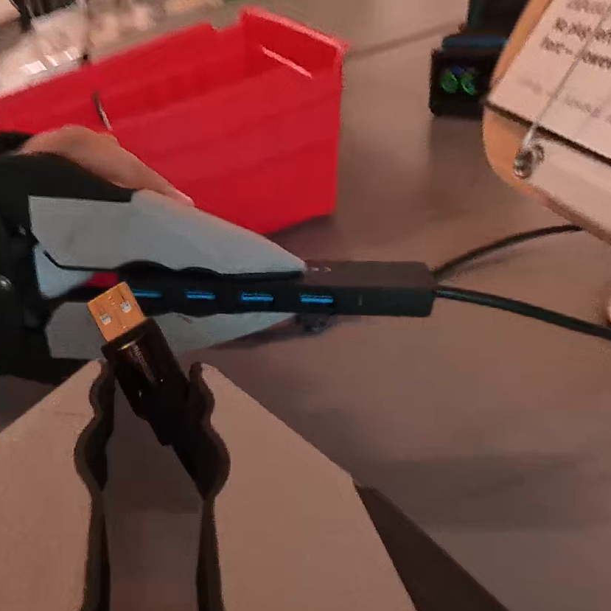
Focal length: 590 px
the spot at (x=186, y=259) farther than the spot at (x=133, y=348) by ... 70 millimeters
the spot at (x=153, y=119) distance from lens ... 360 millimeters
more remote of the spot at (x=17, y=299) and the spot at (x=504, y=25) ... the spot at (x=504, y=25)
